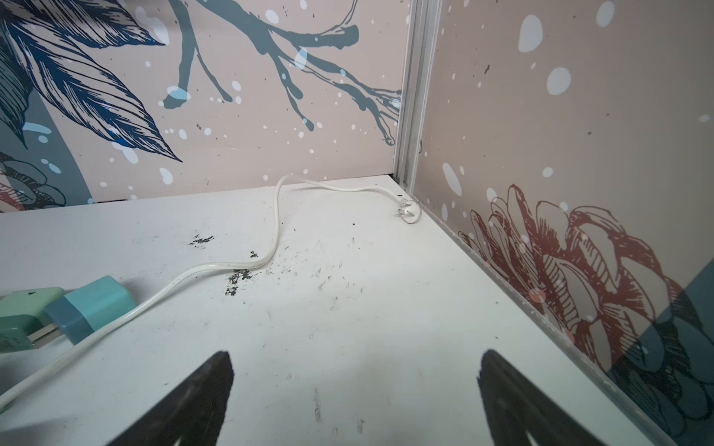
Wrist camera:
Query: Pick right or left: which side of the teal charger is the gripper on in the image?
A. right
B. left
Result: A
Query: depth relative to the camera, the white plug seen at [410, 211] vs the teal charger: farther or closer?
A. farther
B. closer
Result: A
Query: Would you say the white plug sits to the left of the claw?
A. Yes
B. No
Result: B
Query: Which way does the white plug have to go in the picture to reach the teal charger? Up or down?
A. up
B. down
Result: B
